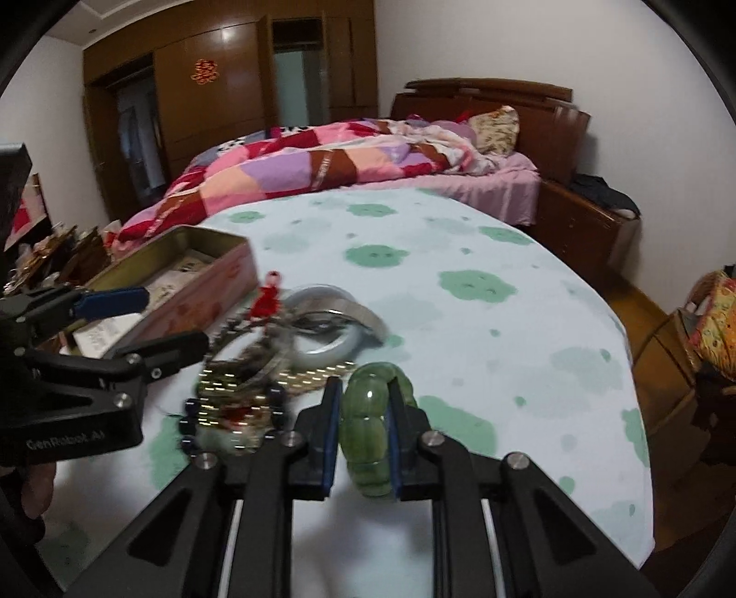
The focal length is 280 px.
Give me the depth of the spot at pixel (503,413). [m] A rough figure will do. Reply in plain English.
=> Looking through the camera, the spot at pixel (503,413) is about 0.14 meters away.
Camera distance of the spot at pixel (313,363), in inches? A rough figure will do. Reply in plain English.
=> The distance from the camera to the spot at pixel (313,363) is 7 inches.
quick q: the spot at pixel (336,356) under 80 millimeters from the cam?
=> no
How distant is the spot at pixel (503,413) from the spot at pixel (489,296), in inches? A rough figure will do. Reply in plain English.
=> The 3D distance between the spot at pixel (489,296) and the spot at pixel (503,413) comes to 4 inches.
